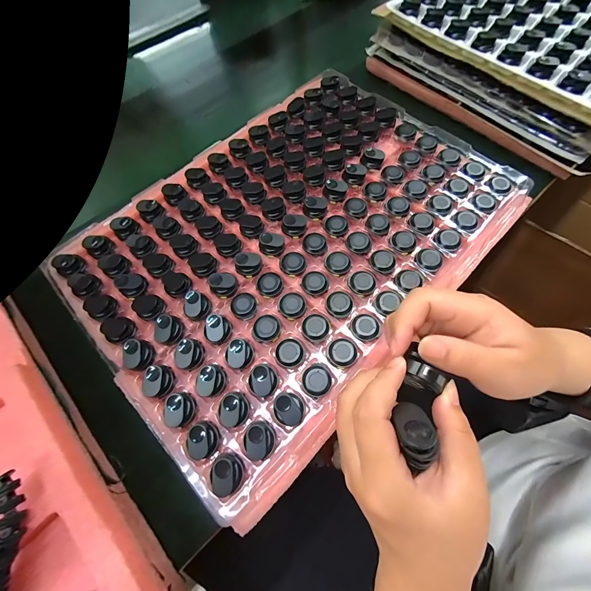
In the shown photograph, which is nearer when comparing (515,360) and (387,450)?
(387,450)

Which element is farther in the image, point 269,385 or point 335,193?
point 335,193

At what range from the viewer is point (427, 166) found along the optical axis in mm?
369

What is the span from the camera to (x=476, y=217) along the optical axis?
0.334 meters

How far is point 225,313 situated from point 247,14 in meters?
0.895

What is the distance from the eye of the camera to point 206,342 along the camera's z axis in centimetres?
28.8

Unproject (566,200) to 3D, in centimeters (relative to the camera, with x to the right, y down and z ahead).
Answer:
(72.2, -25.3, 73.5)

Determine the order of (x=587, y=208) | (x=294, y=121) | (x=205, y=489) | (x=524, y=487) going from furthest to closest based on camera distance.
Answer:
1. (x=587, y=208)
2. (x=294, y=121)
3. (x=524, y=487)
4. (x=205, y=489)

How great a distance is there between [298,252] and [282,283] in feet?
0.141

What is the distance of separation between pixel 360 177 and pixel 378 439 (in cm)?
31.9

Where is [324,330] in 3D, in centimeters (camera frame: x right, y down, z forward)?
(3.0, 3.6, 28.6)

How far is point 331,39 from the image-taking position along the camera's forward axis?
71.3 centimetres

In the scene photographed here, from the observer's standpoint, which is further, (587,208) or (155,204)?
(587,208)

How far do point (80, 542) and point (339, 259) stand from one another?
0.307 meters

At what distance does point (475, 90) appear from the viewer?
396mm

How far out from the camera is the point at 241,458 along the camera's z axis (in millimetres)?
246

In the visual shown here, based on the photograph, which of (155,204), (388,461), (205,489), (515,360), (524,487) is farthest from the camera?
(155,204)

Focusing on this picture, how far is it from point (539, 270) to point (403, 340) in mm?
518

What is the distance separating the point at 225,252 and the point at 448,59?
1.410 feet

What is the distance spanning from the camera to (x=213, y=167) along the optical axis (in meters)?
0.378

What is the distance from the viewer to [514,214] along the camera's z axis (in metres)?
0.343

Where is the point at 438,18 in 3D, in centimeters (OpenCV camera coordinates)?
(20.6, -40.0, 39.8)

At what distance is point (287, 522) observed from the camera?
489 millimetres
